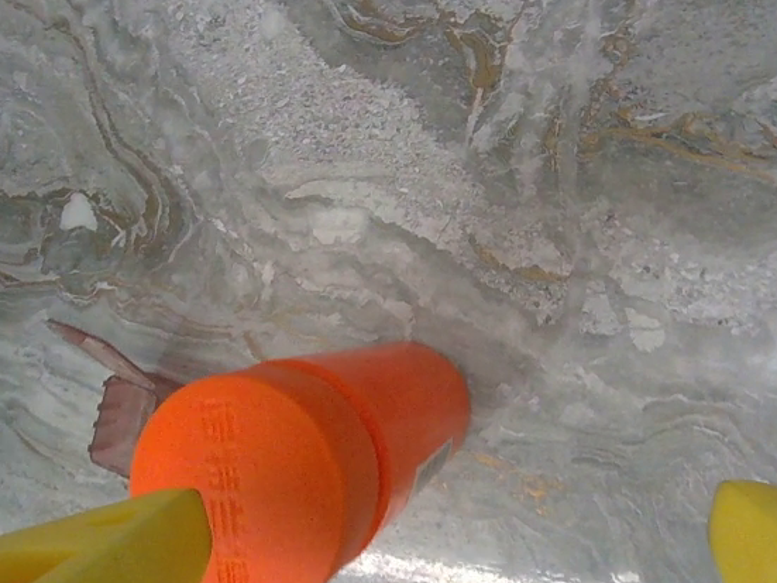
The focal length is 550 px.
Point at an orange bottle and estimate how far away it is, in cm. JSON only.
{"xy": [305, 451], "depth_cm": 10.6}
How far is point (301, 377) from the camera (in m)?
0.118
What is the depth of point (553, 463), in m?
0.202
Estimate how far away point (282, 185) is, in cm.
23.0
